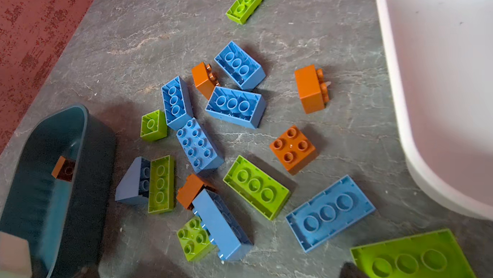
Camera's view: is rightward or leftward the way to push the blue brick at <340, 205> so it ends up touching the green brick at <251, 182>?
(A) leftward (B) rightward
Answer:
A
Nudge the blue brick at <340, 205> a little leftward in the picture: are the green brick at <251, 182> and the blue brick at <340, 205> then further apart or closer together?
(A) further apart (B) closer together
Answer:
B
